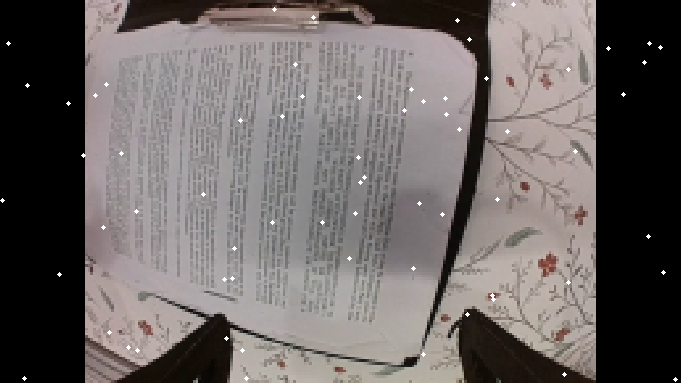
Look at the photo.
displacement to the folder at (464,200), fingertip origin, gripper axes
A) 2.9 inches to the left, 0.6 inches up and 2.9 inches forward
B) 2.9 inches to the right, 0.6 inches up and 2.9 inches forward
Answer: B
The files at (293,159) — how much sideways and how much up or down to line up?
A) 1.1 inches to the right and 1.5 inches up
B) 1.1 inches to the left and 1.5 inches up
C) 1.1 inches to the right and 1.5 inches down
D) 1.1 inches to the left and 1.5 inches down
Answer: B
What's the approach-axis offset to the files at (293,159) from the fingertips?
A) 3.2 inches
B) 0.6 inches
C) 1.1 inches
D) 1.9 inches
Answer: A
